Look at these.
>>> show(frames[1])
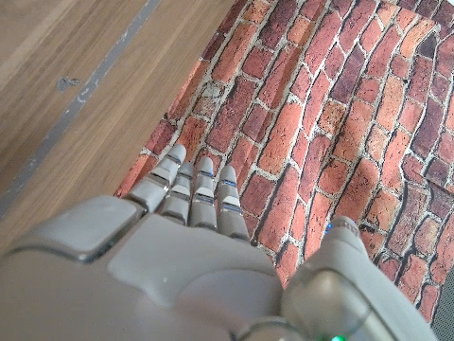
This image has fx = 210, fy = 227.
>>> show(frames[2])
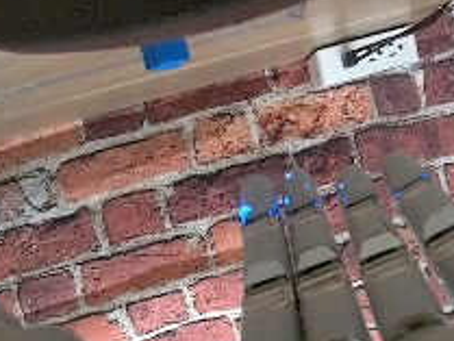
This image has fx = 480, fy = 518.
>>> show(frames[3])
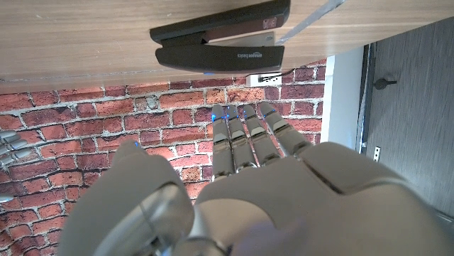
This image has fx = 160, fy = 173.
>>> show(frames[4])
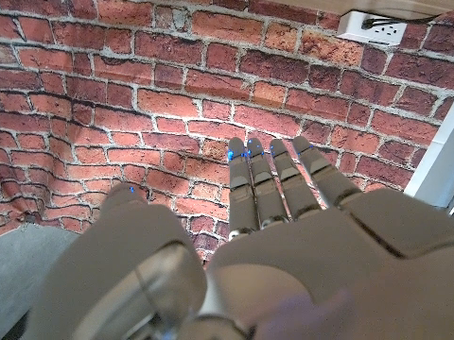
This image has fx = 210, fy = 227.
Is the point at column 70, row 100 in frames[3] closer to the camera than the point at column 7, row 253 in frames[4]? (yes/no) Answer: yes
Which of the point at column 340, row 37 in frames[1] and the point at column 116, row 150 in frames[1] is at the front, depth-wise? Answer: point at column 116, row 150 in frames[1]
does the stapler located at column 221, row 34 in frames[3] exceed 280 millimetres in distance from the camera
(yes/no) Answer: no
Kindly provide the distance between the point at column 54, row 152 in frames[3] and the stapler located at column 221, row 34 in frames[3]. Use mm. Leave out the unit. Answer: 966
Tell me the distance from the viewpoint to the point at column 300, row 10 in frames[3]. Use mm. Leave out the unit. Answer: 167
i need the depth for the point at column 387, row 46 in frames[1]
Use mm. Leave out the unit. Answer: 692
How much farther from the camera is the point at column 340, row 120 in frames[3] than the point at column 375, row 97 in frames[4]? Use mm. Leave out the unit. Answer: 1051
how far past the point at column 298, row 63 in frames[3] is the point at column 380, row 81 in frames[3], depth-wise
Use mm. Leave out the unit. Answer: 927
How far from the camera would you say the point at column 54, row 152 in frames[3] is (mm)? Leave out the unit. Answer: 723
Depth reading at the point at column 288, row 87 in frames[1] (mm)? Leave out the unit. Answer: 545
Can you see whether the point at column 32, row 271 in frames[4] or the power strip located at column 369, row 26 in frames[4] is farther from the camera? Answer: point at column 32, row 271 in frames[4]
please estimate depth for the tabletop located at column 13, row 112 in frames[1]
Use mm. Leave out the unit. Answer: 170
